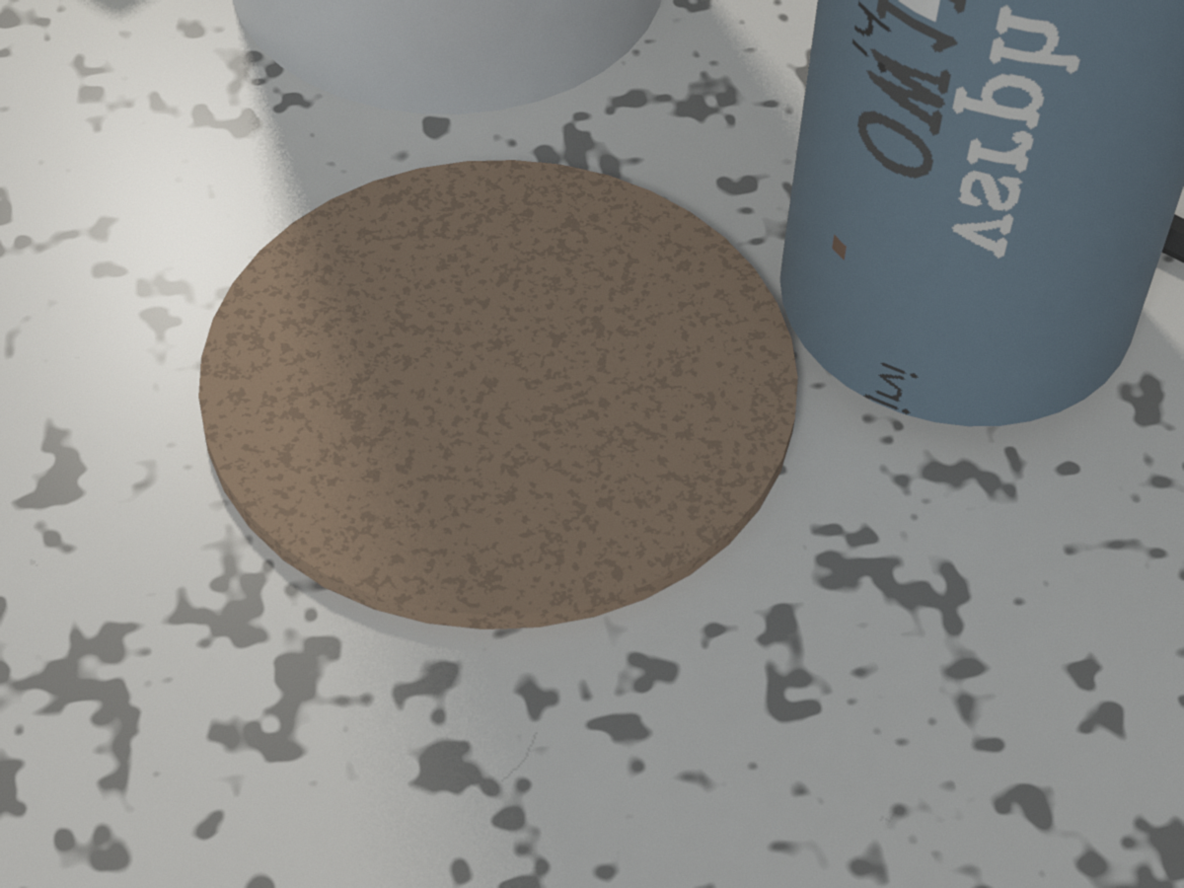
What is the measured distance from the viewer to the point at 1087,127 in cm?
30.0

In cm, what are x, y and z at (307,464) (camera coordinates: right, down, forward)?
(-4.6, 0.3, 34.5)

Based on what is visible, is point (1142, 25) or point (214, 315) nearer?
point (1142, 25)

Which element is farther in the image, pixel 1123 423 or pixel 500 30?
pixel 500 30

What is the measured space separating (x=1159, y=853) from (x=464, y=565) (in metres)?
0.11

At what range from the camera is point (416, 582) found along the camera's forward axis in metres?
0.33

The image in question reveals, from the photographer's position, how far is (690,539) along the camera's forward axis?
13.28 inches

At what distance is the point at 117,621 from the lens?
330 mm

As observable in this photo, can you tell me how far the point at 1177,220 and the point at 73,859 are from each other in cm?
21.8

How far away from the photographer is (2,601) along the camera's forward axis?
331mm

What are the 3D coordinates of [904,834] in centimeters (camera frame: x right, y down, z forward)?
(4.5, 5.7, 31.0)

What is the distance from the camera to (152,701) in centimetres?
32.1

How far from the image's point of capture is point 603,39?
405 mm

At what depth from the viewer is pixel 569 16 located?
39.4 cm

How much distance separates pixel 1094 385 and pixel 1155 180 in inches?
1.90

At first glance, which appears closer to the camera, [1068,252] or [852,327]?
[1068,252]
